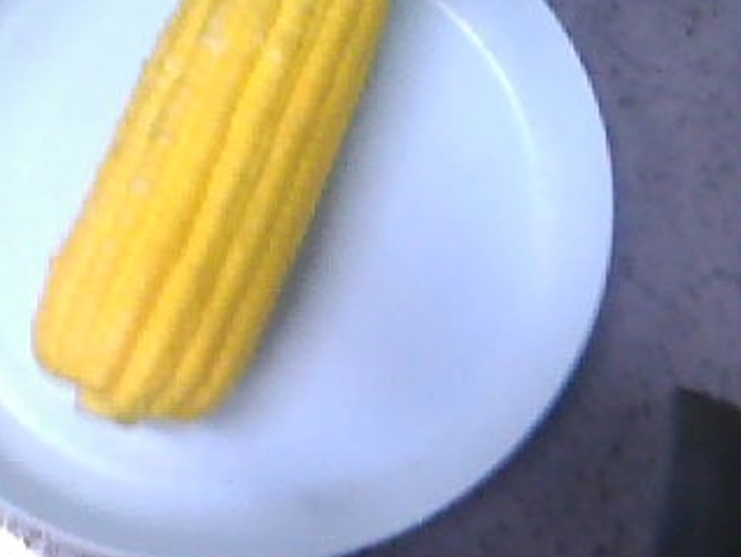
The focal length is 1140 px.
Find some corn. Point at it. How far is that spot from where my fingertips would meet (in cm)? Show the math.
Where the fingertips would meet: at (306, 525), depth ~ 11.7 cm
Corn: at (168, 273), depth ~ 24.0 cm
Forward = object depth - fingertip depth = 24.0 - 11.7 = 12.3 cm
Right of the fingertips ~ -2.6 cm
Down from the fingertips ~ -1.9 cm
Total distance = sqrt(forward**2 + right**2 + down**2) = sqrt(12.3**2 + (-2.6)**2 + (-1.9)**2) = 12.7 cm
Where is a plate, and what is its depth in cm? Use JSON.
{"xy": [432, 325], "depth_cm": 28.4}
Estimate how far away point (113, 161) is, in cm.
25.1
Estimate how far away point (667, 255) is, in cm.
29.4
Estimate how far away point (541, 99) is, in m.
0.290
